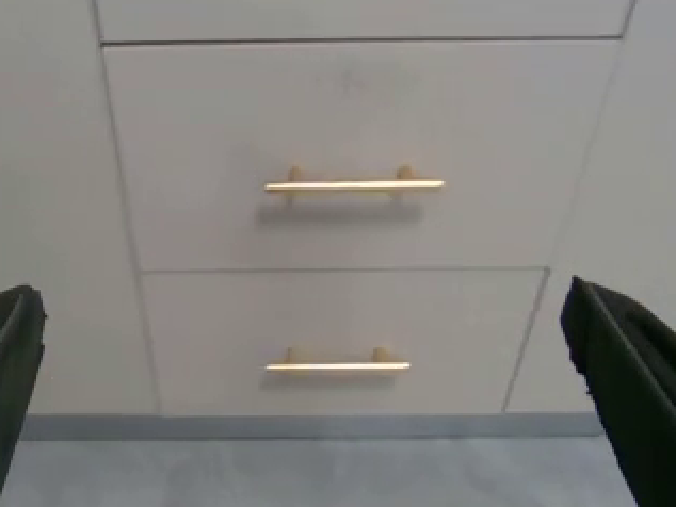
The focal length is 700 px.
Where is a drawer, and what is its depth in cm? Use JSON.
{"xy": [444, 318], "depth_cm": 80.2}
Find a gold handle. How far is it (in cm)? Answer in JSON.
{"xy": [382, 363], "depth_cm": 83.9}
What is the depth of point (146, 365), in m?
0.842
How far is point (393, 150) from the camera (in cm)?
64.3
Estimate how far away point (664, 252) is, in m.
0.743
